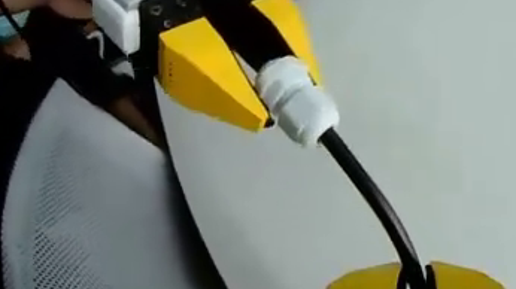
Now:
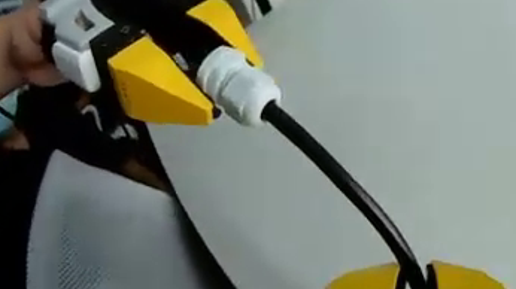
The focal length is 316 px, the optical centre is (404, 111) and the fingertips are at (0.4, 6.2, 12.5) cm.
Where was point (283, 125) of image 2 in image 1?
[335, 149]
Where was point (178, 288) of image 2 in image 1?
[158, 256]
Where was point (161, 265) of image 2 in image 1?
[144, 226]
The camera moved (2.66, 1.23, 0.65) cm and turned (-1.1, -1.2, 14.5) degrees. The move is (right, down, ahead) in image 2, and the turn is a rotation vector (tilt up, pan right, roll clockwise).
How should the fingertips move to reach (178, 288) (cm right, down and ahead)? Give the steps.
Same point in image 1: (158, 256)
Lens distortion: too large to triangulate
Depth by eye ~ 19.9 cm
Right of the camera ~ -20.7 cm
Down from the camera ~ 16.2 cm
Offset = (right, down, depth) - fingertips = (-20.7, 16.2, 19.9) - (0.4, 6.2, 12.5) = (-21.1, 10.0, 7.4) cm
Between the fingers? no
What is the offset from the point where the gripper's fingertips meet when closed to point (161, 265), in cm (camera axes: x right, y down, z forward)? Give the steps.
Same point in image 1: (144, 226)
Lens distortion: too large to triangulate
Depth by eye ~ 20.9 cm
Right of the camera ~ -23.4 cm
Down from the camera ~ 14.8 cm
Offset = (right, down, depth) - fingertips = (-23.4, 14.8, 20.9) - (0.4, 6.2, 12.5) = (-23.8, 8.6, 8.4) cm
Between the fingers? no
